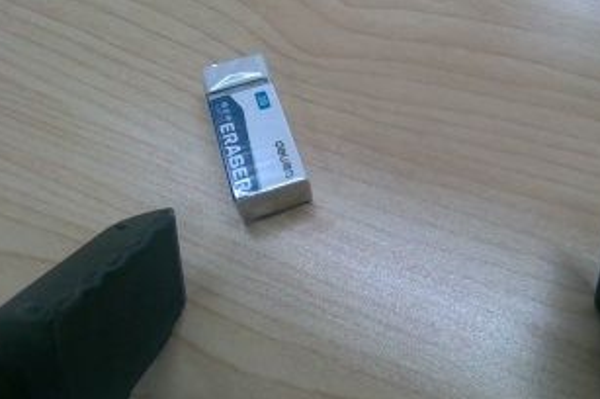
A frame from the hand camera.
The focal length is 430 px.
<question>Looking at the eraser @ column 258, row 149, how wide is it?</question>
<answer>17mm.</answer>
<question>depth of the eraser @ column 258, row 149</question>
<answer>102mm.</answer>
